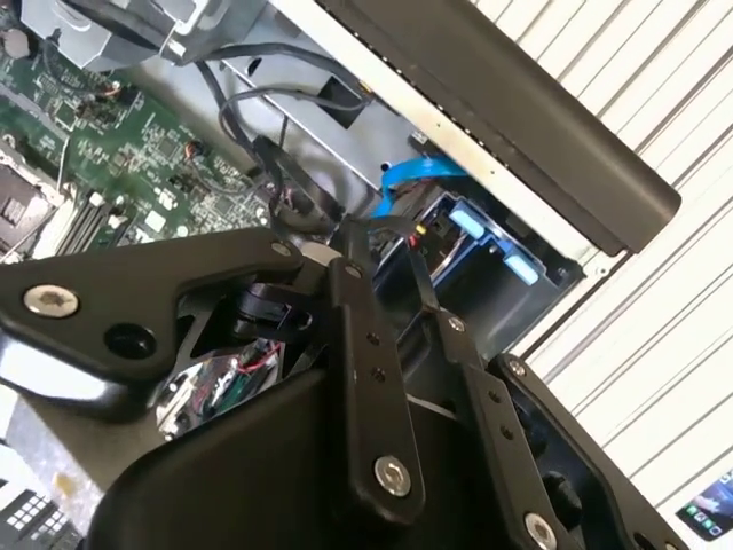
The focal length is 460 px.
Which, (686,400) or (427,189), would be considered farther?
(686,400)

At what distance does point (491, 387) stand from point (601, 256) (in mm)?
115

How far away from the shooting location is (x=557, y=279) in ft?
0.652

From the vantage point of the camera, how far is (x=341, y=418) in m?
0.073

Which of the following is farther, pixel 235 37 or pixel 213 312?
pixel 235 37

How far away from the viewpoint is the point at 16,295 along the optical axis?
0.212 feet

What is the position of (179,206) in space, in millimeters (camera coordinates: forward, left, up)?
(350, 144, 51)

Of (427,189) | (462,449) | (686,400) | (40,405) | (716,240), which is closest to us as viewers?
(40,405)

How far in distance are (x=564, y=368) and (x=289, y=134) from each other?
11.38 inches

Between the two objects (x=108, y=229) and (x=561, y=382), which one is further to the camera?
(x=561, y=382)

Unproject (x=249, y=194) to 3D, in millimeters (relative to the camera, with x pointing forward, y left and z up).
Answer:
(342, 87, 59)

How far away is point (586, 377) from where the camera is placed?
37.2 cm

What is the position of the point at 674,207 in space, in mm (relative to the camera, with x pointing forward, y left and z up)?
(178, -123, 26)

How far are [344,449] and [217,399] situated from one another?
272 millimetres

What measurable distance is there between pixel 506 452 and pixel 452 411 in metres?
0.017

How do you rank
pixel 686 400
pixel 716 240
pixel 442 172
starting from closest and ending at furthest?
pixel 442 172 < pixel 716 240 < pixel 686 400

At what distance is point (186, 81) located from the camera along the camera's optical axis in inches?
13.35

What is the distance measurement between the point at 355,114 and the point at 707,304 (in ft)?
1.002

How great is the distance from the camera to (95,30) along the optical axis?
0.245m

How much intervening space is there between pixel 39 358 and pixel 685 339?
418 mm

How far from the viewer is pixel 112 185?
35.1 cm

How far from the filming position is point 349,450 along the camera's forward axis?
0.216ft

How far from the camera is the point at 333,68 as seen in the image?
0.227 m
